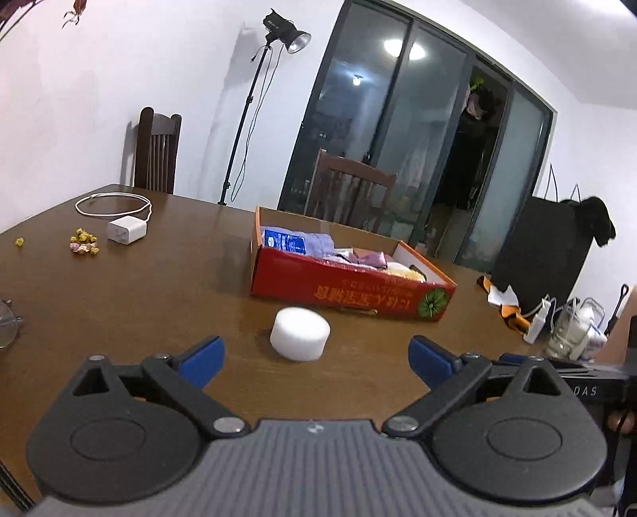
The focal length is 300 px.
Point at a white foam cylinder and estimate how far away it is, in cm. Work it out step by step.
Pixel: (301, 332)
Edges: (273, 326), (325, 343)
Span in the image = √((325 - 273)² + (343 - 326)²) = 55 px
Actual span ≈ 5.6 cm
Distance from the camera = focal length · actual span / span in the image = 300 · 5.6 / 55 = 30.5 cm
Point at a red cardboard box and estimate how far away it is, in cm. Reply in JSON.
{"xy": [350, 290], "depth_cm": 41.2}
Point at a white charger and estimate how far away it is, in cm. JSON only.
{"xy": [126, 231], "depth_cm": 39.0}
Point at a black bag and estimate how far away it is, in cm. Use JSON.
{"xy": [546, 255], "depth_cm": 62.3}
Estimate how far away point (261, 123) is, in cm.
183.0
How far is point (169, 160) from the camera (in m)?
1.032
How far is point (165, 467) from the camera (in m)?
0.042
